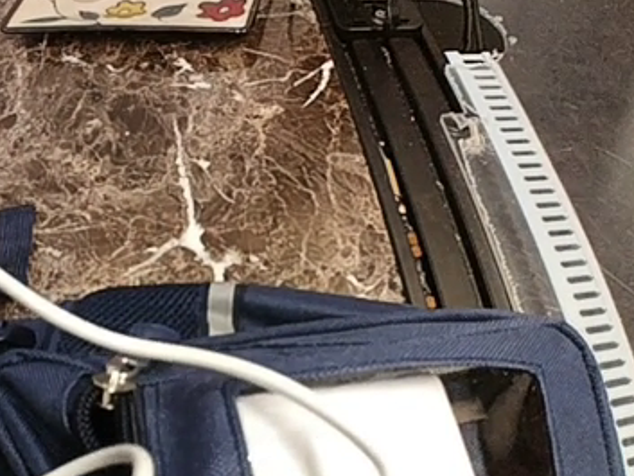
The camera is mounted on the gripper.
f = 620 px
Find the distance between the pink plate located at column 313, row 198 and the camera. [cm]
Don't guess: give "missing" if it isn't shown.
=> missing
At which pixel can you see a black rail, and how far away, in cm? Don't guess: give "missing" if it isn't shown.
=> column 396, row 133, 40.3 cm
